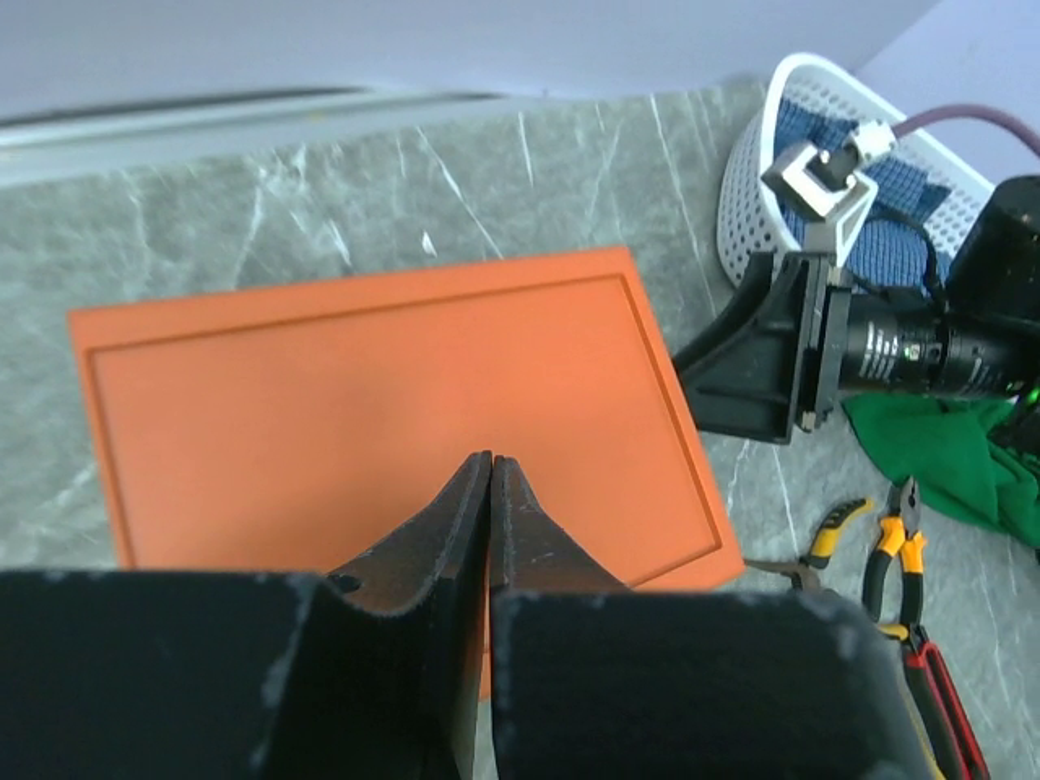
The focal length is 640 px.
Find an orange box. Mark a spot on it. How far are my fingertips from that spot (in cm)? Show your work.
Where the fingertips would meet: pixel (492, 469), depth ≈ 14.9 cm
Orange box: pixel (277, 423), depth ≈ 22.0 cm
Ahead = object depth − fingertip depth = 22.0 − 14.9 = 7.1 cm
Right of the fingertips ≈ -7.7 cm
Down from the fingertips ≈ -0.8 cm
Total distance = √(ahead² + right² + down²) = √(7.1² + (-7.7)² + (-0.8)²) = 10.5 cm
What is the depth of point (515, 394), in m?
0.262
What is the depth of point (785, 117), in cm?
55.4
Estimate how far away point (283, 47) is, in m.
0.394
